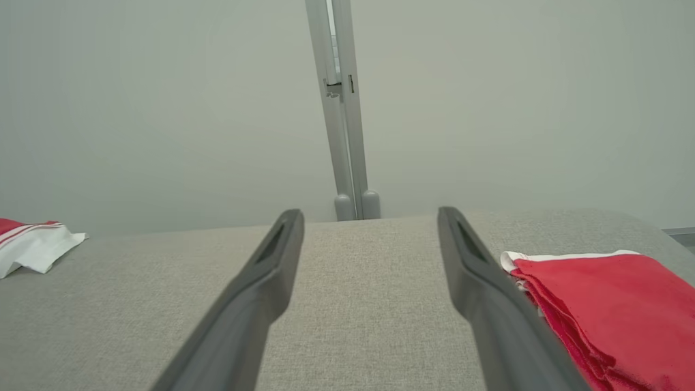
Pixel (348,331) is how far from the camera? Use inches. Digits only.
11.4
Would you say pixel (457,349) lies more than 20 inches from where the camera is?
No.
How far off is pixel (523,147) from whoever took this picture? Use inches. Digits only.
25.9
